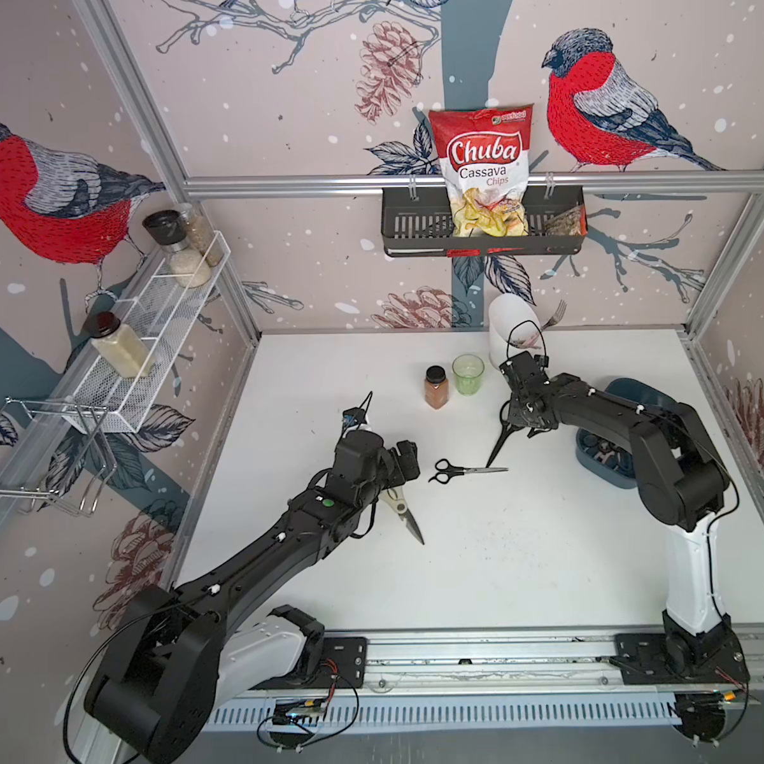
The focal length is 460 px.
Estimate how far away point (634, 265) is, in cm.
115.9
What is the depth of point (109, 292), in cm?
78.5
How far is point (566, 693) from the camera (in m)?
0.724
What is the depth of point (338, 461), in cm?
65.5
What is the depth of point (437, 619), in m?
0.793
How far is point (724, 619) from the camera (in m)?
0.642
